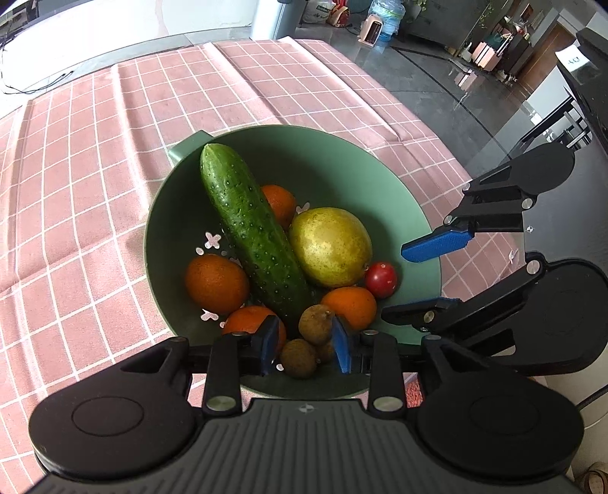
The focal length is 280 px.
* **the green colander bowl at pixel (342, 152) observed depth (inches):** 8.9
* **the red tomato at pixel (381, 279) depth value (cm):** 21.3
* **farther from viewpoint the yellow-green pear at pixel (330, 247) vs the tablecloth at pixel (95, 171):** tablecloth
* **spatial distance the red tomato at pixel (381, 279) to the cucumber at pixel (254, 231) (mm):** 103
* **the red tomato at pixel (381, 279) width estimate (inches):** 1.0
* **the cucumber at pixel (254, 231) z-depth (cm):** 18.4
